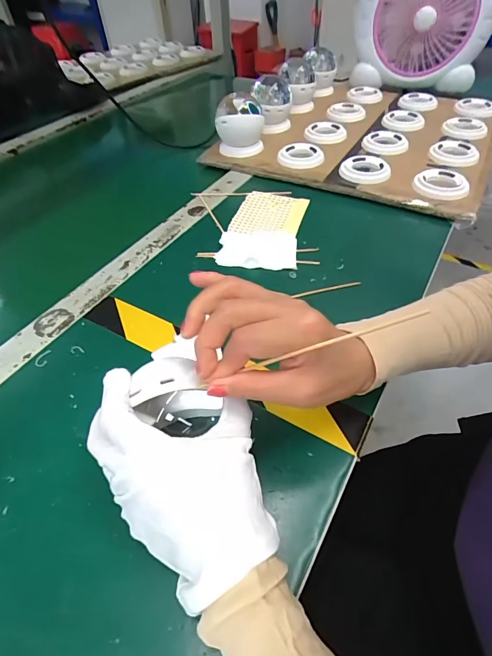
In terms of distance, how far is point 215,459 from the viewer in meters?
0.224

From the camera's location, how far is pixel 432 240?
486mm

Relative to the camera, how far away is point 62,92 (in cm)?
89.9

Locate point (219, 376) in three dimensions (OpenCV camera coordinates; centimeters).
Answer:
(-1.6, 2.9, 22.9)

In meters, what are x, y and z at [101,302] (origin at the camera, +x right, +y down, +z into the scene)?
(-0.159, -0.028, 0.418)

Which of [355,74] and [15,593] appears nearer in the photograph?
[15,593]

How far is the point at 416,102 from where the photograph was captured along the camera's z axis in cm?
77.8

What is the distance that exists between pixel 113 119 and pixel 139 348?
2.427ft

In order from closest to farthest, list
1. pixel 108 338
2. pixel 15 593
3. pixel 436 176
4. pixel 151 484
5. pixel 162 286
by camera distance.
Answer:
pixel 151 484
pixel 15 593
pixel 108 338
pixel 162 286
pixel 436 176

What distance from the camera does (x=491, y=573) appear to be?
293 mm

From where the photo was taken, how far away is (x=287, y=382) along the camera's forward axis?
0.747 ft

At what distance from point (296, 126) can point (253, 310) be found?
65.9 cm

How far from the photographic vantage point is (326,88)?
86.1 centimetres

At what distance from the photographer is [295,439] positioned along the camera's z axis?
0.974ft

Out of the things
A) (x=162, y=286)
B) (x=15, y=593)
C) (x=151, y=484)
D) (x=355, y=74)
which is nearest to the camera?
(x=151, y=484)

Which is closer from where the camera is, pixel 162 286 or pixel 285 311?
pixel 285 311

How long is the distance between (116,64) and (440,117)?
98.7cm

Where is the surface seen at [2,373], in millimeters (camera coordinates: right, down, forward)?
(-228, 42, 355)

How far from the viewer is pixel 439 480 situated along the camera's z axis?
469 millimetres

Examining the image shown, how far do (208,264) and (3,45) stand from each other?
2.726 ft

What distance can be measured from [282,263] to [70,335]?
24.3 cm

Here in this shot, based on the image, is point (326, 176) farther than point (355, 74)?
No

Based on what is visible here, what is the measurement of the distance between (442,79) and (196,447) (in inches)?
38.35
